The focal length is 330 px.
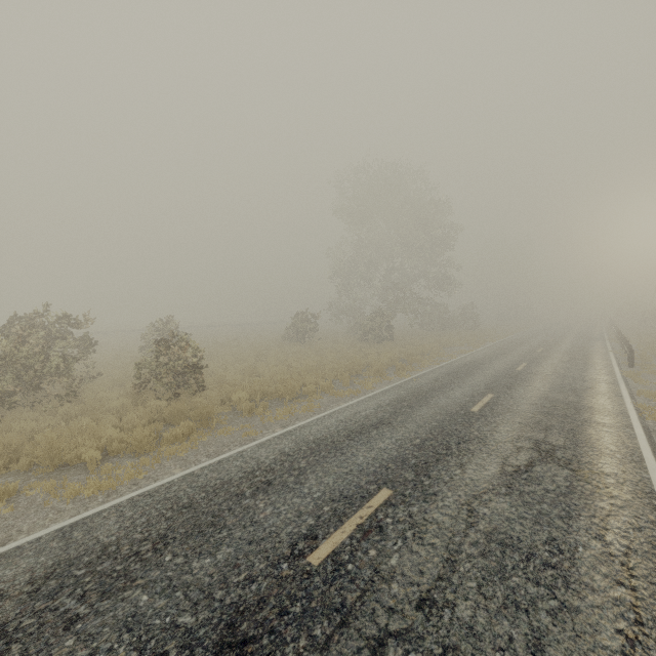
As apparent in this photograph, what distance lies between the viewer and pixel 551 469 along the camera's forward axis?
625cm

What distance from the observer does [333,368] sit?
53.1 ft

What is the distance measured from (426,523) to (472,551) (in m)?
0.68

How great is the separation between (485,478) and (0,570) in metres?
7.16

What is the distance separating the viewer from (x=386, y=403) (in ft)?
35.1

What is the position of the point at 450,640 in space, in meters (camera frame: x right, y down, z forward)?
(1.15, 2.94, 3.09)

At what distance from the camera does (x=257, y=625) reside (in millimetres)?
3227

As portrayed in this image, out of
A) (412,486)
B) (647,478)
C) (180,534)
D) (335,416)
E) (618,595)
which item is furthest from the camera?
(335,416)

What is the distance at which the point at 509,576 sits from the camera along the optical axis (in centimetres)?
381

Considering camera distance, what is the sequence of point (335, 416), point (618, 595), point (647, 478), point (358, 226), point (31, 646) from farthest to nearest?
1. point (358, 226)
2. point (335, 416)
3. point (647, 478)
4. point (618, 595)
5. point (31, 646)

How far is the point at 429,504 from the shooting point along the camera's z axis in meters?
5.15

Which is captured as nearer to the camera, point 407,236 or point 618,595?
point 618,595

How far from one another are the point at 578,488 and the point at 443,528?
2.88 meters

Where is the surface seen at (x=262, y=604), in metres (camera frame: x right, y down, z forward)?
(-0.69, 2.91, 3.46)

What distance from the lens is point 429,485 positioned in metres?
5.70

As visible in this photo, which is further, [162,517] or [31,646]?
[162,517]

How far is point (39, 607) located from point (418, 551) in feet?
14.1

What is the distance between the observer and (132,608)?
345 cm

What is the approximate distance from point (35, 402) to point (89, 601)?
10221 mm

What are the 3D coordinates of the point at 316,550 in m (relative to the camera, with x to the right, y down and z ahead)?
(-0.15, 2.85, 4.20)

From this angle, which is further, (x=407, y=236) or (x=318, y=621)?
(x=407, y=236)

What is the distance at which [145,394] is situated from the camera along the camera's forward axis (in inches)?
447
